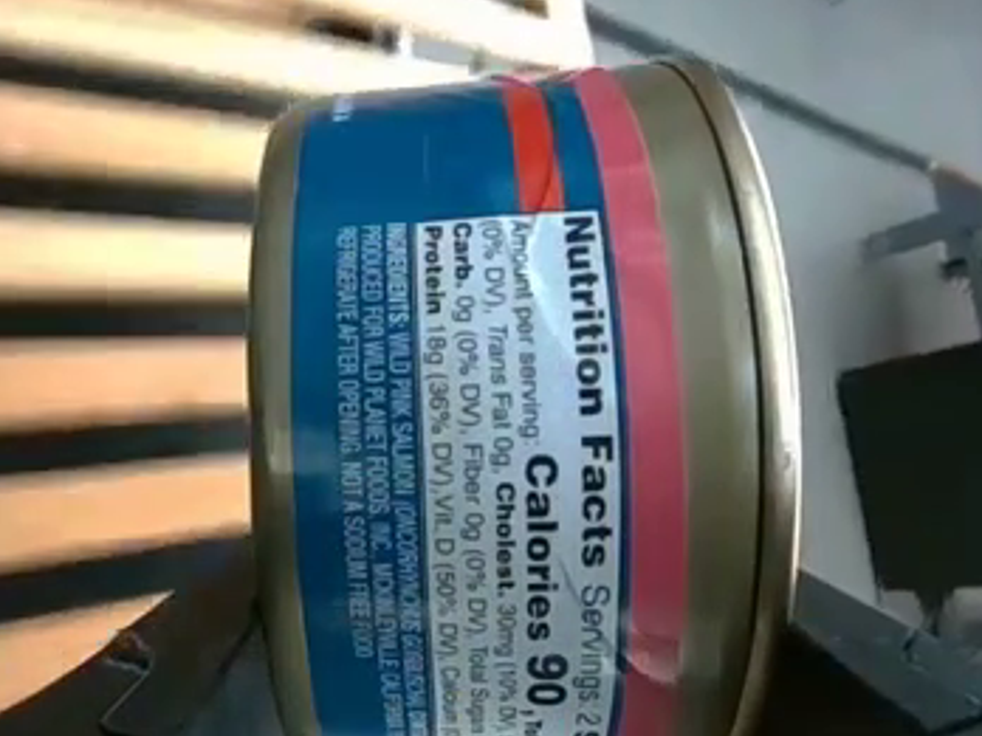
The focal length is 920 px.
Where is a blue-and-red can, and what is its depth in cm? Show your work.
Position in the image: (506, 415)
Endpoints: (254, 442), (798, 426)
Span in the image = √((798 − 254)² + (442 − 426)²) = 544 px
True span ≈ 4.5 cm
Distance = focal length × true span / span in the image = 920 × 4.5 / 544 = 7.6 cm
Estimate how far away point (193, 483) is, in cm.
19.9
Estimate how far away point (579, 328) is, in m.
0.07
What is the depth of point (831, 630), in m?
0.07
